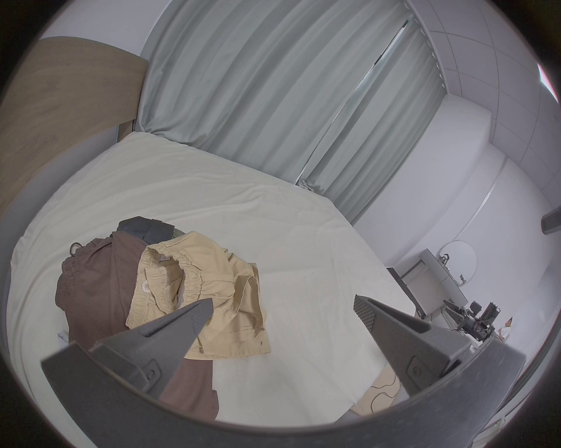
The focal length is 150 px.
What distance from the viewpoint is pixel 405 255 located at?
1.95 metres

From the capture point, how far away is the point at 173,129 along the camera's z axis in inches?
31.39

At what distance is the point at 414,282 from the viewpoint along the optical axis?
182.7 centimetres

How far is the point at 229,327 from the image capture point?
27.6cm

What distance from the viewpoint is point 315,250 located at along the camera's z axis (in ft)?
2.37

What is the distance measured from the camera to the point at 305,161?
1353 millimetres

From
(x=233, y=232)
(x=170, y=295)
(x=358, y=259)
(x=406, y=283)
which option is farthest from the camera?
(x=406, y=283)

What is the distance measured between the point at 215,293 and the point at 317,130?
1377 mm

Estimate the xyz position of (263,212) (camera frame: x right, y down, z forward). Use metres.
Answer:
(-0.080, -0.056, 0.739)

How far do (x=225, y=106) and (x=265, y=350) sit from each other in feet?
4.14

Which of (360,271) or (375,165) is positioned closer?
(360,271)

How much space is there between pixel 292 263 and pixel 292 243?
122 mm

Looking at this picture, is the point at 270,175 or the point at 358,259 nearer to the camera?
the point at 358,259

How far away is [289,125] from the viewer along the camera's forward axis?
3.504ft

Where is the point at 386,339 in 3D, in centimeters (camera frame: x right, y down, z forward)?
(5.3, 5.8, 5.4)

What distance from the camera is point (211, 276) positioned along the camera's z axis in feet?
0.80

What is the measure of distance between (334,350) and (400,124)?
7.098 ft

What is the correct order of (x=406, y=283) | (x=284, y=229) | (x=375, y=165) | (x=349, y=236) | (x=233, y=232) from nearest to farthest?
(x=233, y=232), (x=284, y=229), (x=349, y=236), (x=375, y=165), (x=406, y=283)

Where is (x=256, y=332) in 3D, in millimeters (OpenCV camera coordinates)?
(-54, 247, 297)

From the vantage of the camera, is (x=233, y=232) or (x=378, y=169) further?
(x=378, y=169)

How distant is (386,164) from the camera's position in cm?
160.9

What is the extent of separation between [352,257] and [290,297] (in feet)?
1.96

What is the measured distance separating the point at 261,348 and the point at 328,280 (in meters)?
0.41
